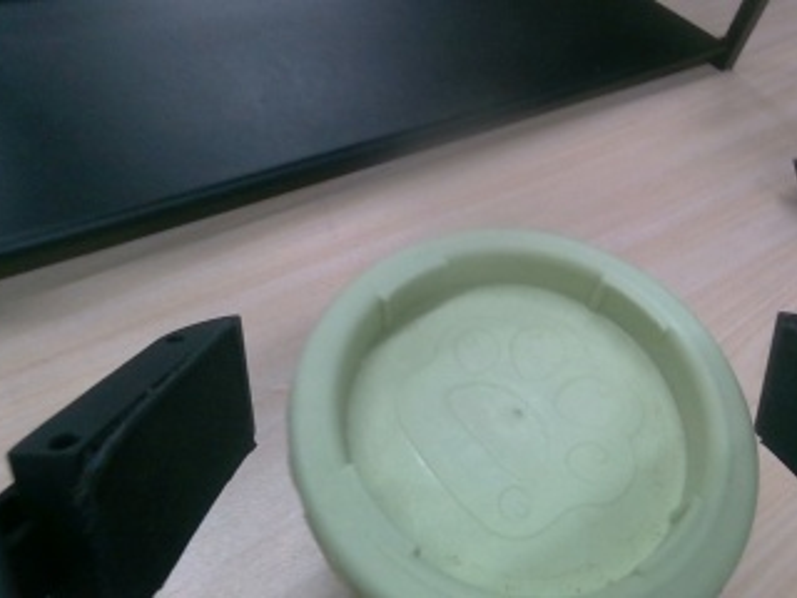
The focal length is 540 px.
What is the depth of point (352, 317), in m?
0.100
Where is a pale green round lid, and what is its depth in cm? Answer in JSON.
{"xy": [521, 439], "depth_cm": 9.8}
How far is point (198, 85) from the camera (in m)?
0.246
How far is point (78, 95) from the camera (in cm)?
23.3
